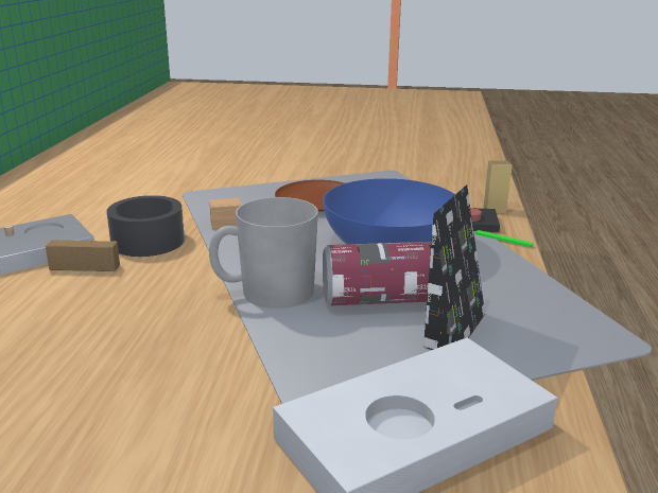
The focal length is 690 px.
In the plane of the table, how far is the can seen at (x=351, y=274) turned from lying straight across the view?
approx. 6 deg
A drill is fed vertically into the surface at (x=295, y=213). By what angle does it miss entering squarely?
approx. 88 deg
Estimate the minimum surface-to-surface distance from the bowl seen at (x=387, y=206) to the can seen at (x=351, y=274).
approx. 23 mm
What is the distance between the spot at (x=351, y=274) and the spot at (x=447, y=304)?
approx. 114 mm
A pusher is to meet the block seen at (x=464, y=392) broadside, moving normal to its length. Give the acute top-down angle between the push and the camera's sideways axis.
approx. 58 deg
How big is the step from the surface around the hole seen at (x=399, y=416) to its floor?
approx. 13 mm
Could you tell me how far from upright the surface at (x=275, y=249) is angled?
approx. 3 deg
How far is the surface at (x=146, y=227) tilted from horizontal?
approx. 89 deg
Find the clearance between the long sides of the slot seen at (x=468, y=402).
approx. 9 mm
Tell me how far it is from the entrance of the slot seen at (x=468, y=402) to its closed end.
approx. 6 mm
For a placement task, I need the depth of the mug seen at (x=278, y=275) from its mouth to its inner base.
approx. 91 mm
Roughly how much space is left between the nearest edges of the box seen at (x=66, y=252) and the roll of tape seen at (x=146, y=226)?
approx. 28 mm
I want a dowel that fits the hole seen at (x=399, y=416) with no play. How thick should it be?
approx. 53 mm
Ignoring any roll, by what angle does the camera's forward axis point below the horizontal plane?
approx. 24 deg
